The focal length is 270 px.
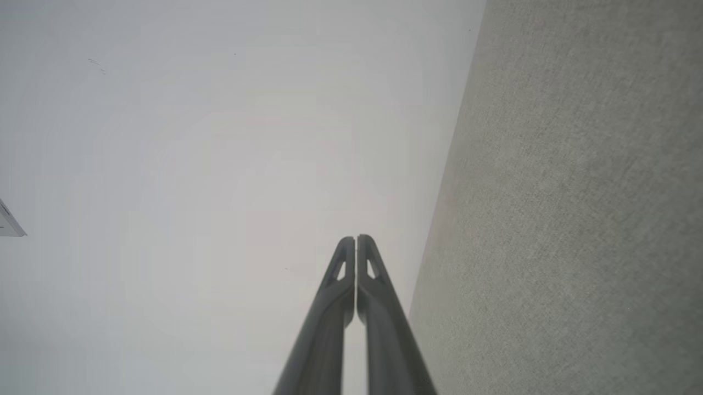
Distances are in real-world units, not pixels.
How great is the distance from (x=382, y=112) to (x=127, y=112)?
0.472 metres

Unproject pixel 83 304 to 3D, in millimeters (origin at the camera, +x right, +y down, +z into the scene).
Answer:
(-670, 275, 645)

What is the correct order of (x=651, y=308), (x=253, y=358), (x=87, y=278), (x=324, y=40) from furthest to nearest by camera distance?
(x=253, y=358), (x=87, y=278), (x=324, y=40), (x=651, y=308)

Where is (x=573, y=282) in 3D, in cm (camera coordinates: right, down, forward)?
(13.3, 5.3, 15.8)

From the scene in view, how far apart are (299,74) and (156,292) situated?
0.618 meters

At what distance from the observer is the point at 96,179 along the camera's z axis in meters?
0.529

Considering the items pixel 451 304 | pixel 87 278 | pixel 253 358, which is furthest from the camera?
pixel 253 358

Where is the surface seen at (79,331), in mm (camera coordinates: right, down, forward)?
(-720, 364, 676)

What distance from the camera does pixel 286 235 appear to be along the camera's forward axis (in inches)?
24.10

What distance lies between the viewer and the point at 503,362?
0.222 metres

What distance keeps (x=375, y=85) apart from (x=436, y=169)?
211mm

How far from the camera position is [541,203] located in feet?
0.613

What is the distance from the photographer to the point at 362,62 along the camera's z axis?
0.488 meters

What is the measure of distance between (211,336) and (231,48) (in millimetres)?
708

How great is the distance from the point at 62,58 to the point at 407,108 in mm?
617

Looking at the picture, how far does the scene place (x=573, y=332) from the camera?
0.157 meters

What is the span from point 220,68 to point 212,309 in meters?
0.573

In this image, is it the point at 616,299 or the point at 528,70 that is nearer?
the point at 616,299

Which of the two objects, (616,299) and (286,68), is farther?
(286,68)

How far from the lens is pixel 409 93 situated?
512 millimetres

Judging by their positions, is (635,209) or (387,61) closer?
(635,209)

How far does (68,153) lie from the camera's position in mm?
504

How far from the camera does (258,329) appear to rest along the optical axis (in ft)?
2.371
